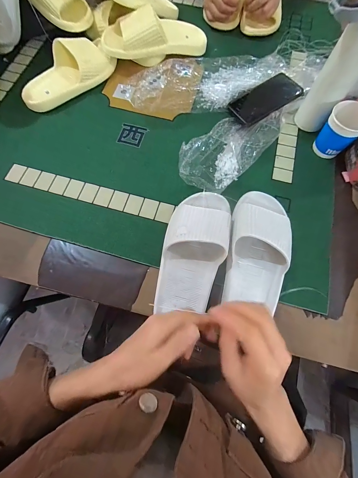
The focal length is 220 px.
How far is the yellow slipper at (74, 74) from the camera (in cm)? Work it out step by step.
Edges: (85, 37), (37, 112)
True size across the view: about 19.8 cm
Size in pixels = sqrt((85 - 37)^2 + (112 - 37)^2) = 89 px
Distance from the camera = focal length * true size / size in pixels = 220 * 19.8 / 89 = 48.9 cm
